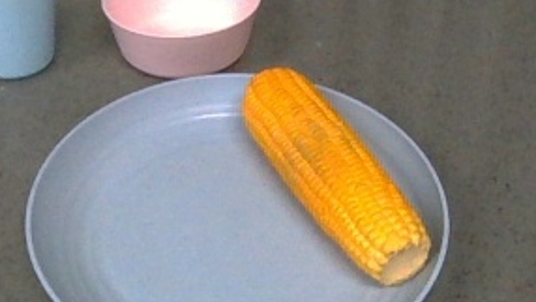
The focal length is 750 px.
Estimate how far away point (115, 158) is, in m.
0.459
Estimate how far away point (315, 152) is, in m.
0.407
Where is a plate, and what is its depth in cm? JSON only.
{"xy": [169, 242], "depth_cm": 40.9}
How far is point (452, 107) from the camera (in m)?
0.519
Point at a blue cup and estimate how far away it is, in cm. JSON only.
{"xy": [2, 32], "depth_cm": 52.8}
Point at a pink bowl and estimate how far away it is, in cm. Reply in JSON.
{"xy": [182, 14], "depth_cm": 61.2}
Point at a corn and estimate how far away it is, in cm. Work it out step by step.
Pixel: (319, 154)
Endpoints: (300, 201), (368, 148)
Apparent size = √((368 − 300)² + (201 − 148)²) = 86 px
True size ≈ 4.7 cm
Depth = focal length × true size / apparent size = 750 × 4.7 / 86 = 41.0 cm
